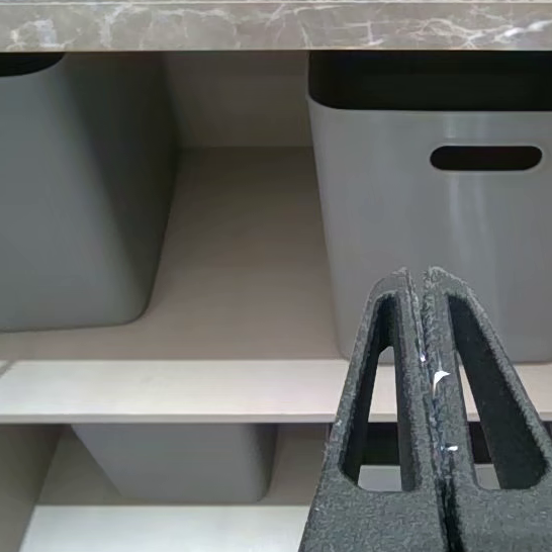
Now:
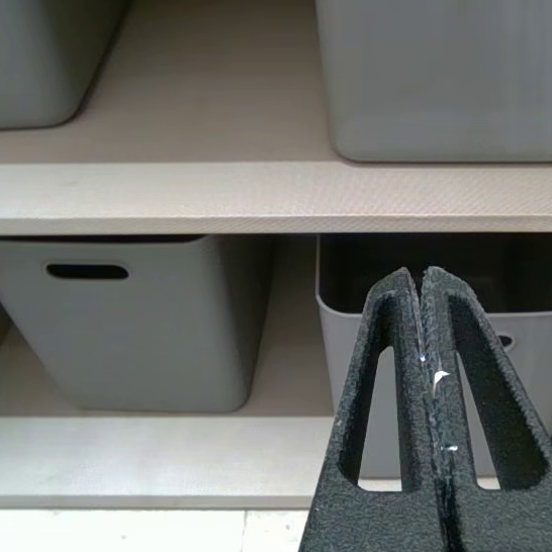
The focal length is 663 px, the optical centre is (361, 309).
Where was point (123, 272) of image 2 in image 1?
hidden
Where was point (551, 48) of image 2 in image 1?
[496, 307]
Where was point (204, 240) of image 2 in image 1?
hidden
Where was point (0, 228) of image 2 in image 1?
[96, 418]
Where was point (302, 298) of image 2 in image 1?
hidden
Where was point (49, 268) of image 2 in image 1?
hidden
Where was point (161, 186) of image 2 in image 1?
[213, 383]
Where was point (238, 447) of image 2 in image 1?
[259, 533]
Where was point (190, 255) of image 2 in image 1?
hidden
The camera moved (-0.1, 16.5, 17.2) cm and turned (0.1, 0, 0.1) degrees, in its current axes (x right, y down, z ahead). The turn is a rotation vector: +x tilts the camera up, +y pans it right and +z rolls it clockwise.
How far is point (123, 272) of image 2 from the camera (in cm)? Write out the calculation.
In image 1: hidden, so can't triangulate
Depth by eye ≈ 63.7 cm
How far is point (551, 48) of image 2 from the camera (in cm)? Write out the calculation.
In image 1: (496, 307)
Lens distortion: small
With the camera's turn undone = (496, 307) rotated by (-0.1, 0, -0.1) degrees = (496, 308)
Shift in y = 308 - 48 = 260 px
Pixels from centre = 308 - 309 = -1 px
Depth = (focal length * move down - pixels from centre * move ahead) / shift = (663 * 16.5 - (-1) * 17.2) / 260 = (10939.5 - (-17.2)) / 260 = 10956.7 / 260 = 42.1 cm
